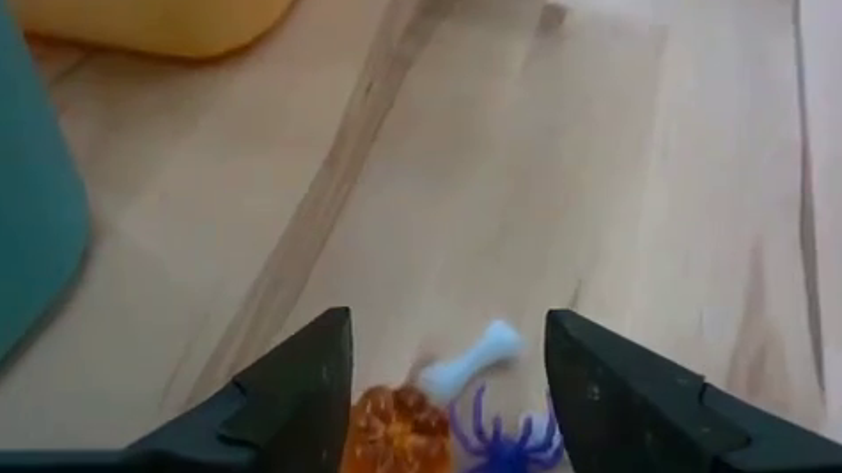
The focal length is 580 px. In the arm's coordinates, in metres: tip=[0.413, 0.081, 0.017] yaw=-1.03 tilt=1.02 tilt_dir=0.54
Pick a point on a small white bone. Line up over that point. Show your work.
Small white bone: at (442, 379)
Going straight down, the gripper lands at: (445, 378)
Offset right in the picture ≈ -0.001 m
Offset up in the picture ≈ -0.001 m
Picture right, in the arm's axes = (cos(yaw), sin(yaw)) = (cos(-1.03), sin(-1.03)) = (0.515, -0.857)
Picture up, in the arm's axes = (-sin(yaw), cos(yaw)) = (0.857, 0.515)
Move = offset right · picture right + offset up · picture up = -0.001 · (0.515, -0.857) + (-0.001) · (0.857, 0.515) = (-0.001, 0.000) m
Target = tip + move = (0.413, 0.081) + (-0.001, 0.000) = (0.412, 0.081) m
Length of the move = √((-0.001)² + 0.000²) = 0.001 m
Already lined up (within 0.02 m)? 0.001 < 0.02, so yes
